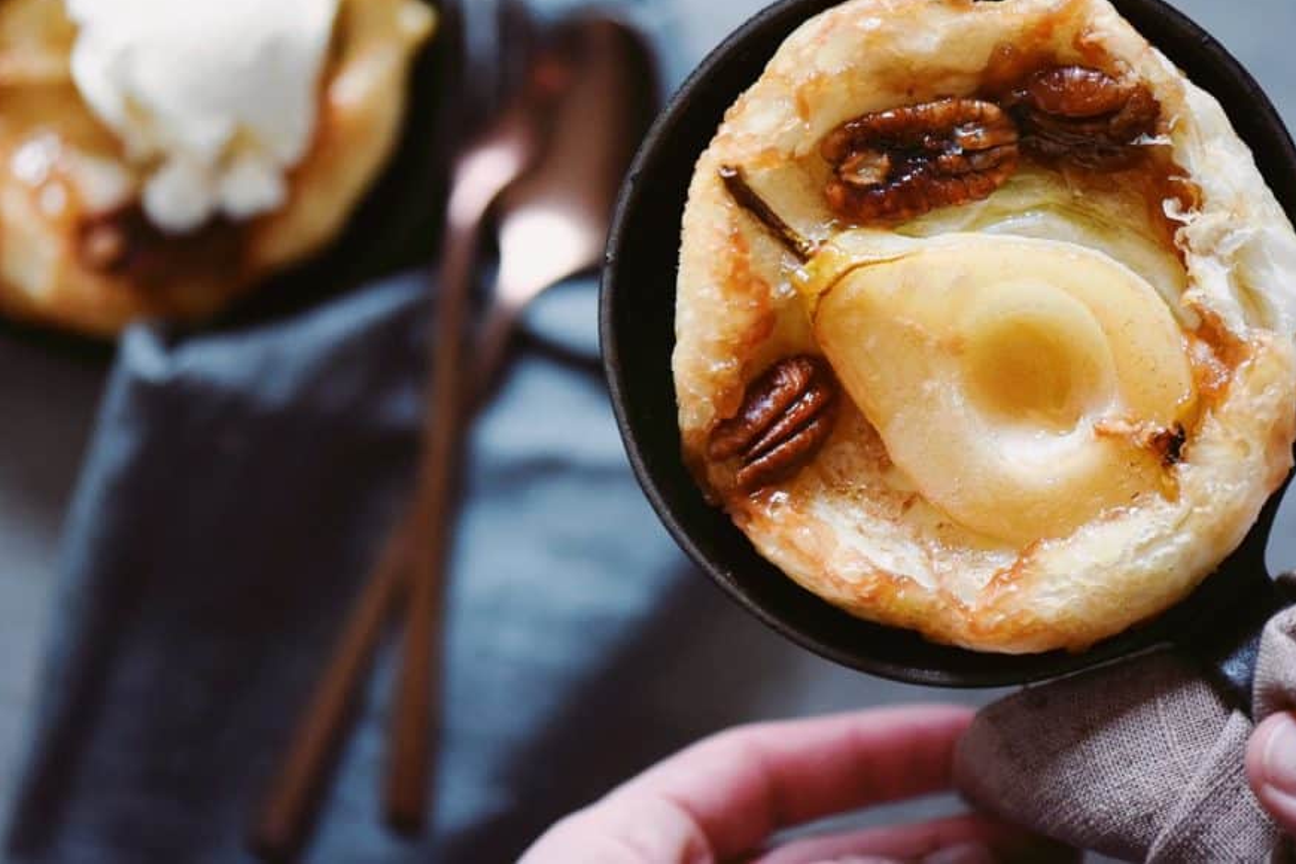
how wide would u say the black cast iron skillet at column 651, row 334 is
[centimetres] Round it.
It measures about 13 cm.
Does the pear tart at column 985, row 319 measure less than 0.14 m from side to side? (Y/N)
Y
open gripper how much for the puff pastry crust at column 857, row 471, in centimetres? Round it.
About 11 cm, judging by the image.
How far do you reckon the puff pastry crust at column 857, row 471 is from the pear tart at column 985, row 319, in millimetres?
It's about 34 mm.
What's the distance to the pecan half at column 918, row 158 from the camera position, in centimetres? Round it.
Depth: 36 cm.
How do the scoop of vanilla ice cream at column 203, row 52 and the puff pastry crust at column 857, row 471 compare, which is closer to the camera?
It's the puff pastry crust.
